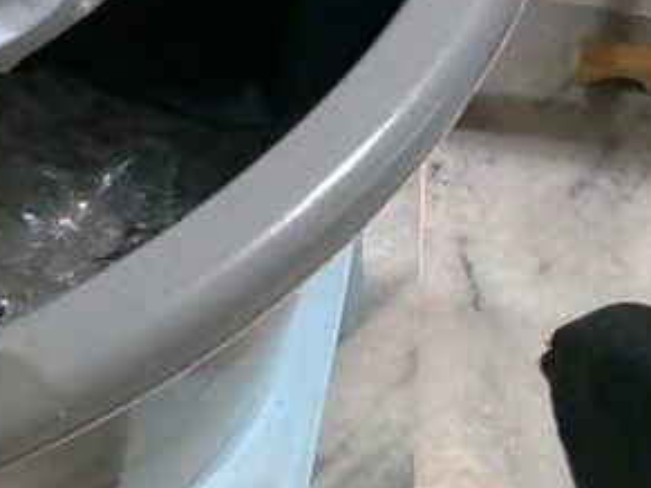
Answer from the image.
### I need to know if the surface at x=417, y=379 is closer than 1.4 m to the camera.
yes

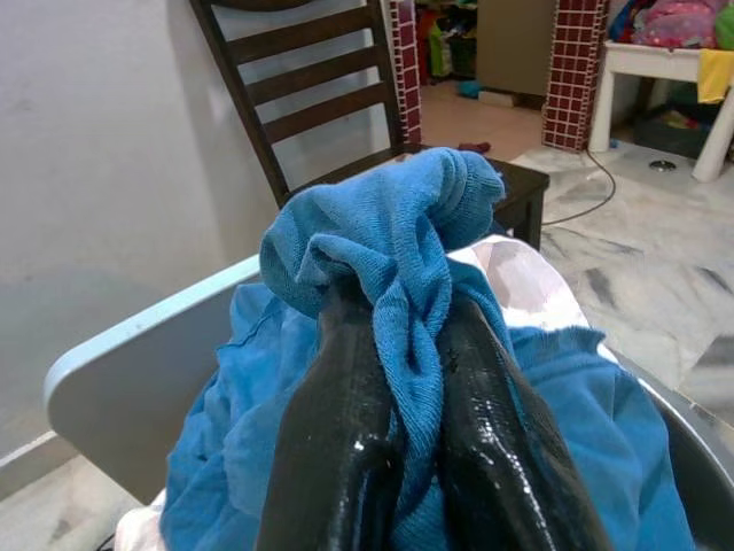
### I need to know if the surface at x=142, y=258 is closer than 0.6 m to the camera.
no

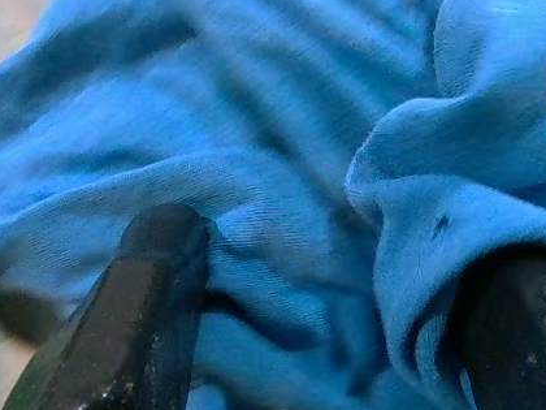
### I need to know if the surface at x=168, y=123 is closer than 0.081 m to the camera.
no

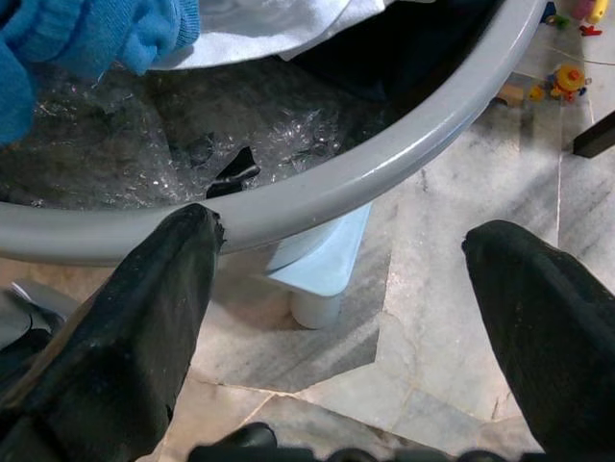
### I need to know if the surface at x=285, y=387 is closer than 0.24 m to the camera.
no

